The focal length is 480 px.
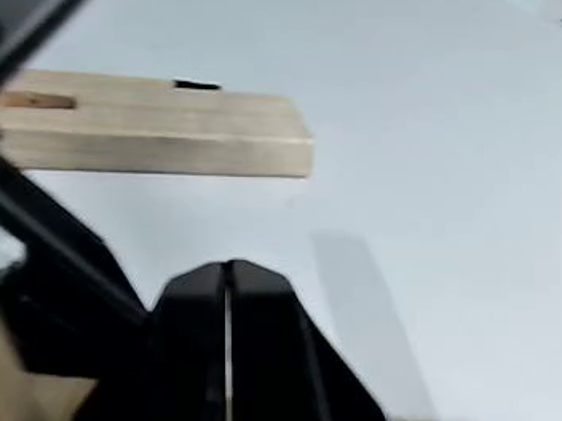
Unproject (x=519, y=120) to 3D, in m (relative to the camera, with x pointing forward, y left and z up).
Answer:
(0.313, -0.136, 0.051)

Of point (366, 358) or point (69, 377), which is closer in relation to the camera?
point (69, 377)

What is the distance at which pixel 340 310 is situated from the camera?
0.545ft

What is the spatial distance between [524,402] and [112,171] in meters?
0.165

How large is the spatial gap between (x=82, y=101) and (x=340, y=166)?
0.392ft

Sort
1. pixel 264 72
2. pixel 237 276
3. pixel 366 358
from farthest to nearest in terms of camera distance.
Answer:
pixel 264 72 > pixel 366 358 > pixel 237 276

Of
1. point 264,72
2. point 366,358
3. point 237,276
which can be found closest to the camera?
point 237,276

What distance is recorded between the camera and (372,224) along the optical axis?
0.683ft

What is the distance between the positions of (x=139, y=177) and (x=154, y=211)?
0.070ft

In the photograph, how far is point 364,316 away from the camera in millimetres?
166

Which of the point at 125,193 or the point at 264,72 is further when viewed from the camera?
the point at 264,72

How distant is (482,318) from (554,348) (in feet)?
0.078

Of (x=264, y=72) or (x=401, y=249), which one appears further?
(x=264, y=72)

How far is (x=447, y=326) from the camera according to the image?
17.3 cm

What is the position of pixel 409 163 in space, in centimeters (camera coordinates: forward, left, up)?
(25.1, -6.1, 2.2)

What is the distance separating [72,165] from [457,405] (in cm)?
16.0

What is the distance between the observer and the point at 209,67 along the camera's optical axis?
28.8 cm

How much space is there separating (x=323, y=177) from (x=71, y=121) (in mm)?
111

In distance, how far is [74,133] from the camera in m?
0.181

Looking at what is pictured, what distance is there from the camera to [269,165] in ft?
0.695

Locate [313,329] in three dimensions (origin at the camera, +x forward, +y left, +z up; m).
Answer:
(0.074, -0.005, -0.018)

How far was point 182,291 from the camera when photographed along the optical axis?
3.34 inches

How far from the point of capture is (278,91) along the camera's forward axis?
0.280 meters
